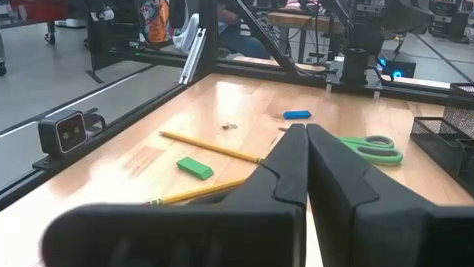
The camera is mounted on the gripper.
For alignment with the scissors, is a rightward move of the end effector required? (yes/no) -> yes
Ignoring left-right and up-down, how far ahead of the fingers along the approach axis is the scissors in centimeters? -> Roughly 33 cm.
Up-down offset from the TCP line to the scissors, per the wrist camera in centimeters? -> Jog 20 cm down.
